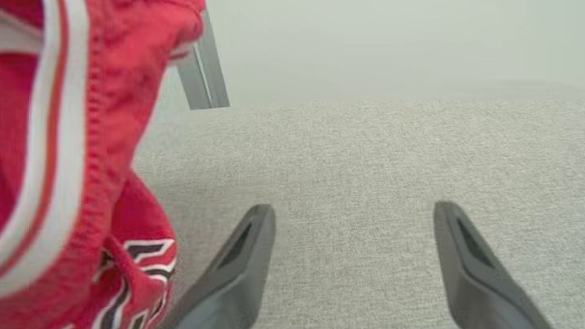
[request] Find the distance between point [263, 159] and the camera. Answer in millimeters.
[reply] 335
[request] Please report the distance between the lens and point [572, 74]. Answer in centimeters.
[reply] 72
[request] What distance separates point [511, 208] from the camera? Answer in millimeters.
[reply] 251
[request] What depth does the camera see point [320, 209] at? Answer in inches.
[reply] 11
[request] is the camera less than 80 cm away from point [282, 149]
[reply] yep
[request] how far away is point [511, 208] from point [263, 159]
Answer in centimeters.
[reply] 19
